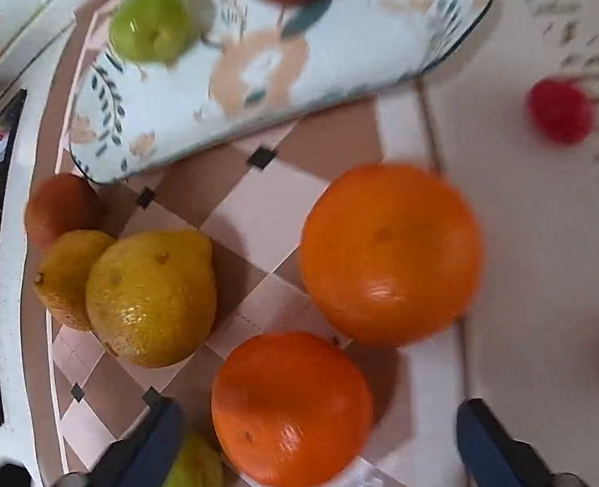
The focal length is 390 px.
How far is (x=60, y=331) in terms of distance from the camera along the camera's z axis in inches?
9.74

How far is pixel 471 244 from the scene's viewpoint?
4.47 inches

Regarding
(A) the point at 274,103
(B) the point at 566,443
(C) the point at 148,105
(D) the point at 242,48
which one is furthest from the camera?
(C) the point at 148,105

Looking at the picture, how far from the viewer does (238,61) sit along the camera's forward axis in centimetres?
20.9

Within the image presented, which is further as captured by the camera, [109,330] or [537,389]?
[109,330]

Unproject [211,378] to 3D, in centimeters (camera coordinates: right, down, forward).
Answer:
(-4.5, 6.7, 18.4)

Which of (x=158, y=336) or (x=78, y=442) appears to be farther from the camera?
(x=78, y=442)

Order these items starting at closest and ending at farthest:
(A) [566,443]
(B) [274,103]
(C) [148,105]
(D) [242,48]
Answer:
(A) [566,443], (B) [274,103], (D) [242,48], (C) [148,105]

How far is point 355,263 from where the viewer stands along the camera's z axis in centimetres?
11.7

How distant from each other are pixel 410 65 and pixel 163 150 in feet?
0.455

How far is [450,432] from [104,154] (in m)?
0.252

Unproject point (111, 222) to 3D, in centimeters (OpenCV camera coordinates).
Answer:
(-12.5, -1.7, 23.8)

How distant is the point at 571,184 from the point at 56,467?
393 millimetres

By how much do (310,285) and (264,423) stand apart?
1.94 inches

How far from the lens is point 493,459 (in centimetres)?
7.2

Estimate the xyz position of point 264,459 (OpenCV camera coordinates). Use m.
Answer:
(-0.013, 0.073, 0.117)

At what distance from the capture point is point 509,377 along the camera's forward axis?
0.130 meters

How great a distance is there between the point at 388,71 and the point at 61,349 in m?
0.279

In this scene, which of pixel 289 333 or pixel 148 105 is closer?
pixel 289 333

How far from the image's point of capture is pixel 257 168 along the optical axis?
0.196 metres

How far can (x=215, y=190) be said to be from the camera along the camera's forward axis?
8.04 inches

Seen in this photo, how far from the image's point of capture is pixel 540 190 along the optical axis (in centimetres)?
13.8

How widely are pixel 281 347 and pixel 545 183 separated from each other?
12.5 centimetres
